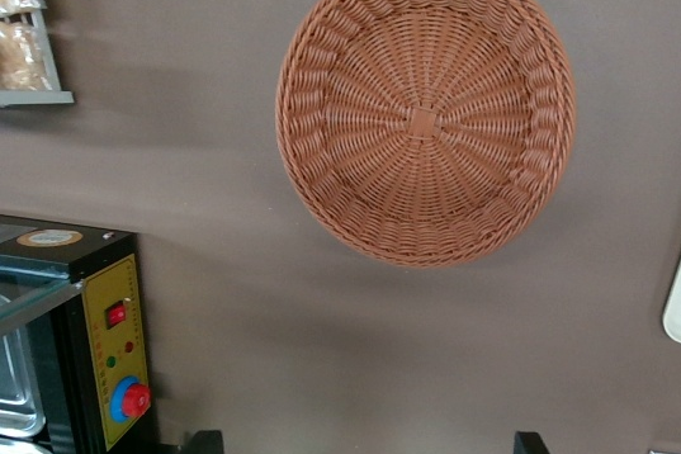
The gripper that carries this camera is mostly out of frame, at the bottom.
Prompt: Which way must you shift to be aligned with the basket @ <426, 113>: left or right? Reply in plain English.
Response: Confirmed: right.

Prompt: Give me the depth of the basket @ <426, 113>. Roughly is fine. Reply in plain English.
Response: Around 52 cm.

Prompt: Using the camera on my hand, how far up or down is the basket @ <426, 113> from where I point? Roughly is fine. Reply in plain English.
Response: Estimate: 17 cm up.

